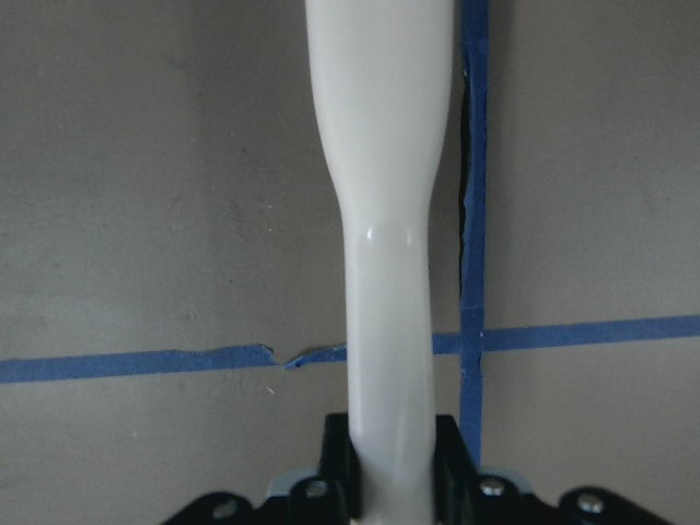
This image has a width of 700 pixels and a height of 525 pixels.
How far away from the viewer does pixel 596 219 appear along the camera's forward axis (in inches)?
7.98

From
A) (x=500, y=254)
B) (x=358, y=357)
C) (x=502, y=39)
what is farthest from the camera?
(x=500, y=254)

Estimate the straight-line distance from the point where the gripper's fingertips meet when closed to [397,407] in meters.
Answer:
0.031

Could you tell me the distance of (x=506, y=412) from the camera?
0.223m

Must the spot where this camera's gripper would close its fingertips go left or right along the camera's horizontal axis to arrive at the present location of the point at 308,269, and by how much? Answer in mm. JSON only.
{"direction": "left", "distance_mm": 30}

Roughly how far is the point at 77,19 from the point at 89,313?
109 mm

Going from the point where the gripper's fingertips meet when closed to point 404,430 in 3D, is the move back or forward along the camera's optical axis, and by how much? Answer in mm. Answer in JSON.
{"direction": "back", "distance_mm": 24}

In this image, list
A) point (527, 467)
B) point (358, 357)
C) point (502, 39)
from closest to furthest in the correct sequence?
point (358, 357)
point (502, 39)
point (527, 467)

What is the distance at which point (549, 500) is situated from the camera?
23.6 cm

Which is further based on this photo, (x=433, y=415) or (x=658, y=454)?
(x=658, y=454)

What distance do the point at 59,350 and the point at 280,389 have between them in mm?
91

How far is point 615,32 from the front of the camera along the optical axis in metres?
0.184

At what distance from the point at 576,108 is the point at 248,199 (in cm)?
12.9

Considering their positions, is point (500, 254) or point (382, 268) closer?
point (382, 268)

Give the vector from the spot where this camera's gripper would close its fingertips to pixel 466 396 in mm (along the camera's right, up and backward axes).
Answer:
(37, 1, -59)

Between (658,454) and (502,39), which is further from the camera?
(658,454)

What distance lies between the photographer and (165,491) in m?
0.224

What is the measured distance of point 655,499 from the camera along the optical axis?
0.240m

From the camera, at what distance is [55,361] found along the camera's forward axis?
0.205 metres

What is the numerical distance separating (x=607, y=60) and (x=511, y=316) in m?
0.105

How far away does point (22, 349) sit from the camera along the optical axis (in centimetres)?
20.3

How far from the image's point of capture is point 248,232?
0.645 ft

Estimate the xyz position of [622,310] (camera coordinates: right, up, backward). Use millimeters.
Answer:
(113, -22, -214)

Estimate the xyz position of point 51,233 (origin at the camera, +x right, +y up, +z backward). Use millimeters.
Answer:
(-116, 10, -192)

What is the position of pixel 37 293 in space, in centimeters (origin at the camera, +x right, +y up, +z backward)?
(-12.5, -1.4, -19.8)

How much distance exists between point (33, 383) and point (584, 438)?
0.239m

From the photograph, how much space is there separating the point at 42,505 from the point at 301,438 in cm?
11.9
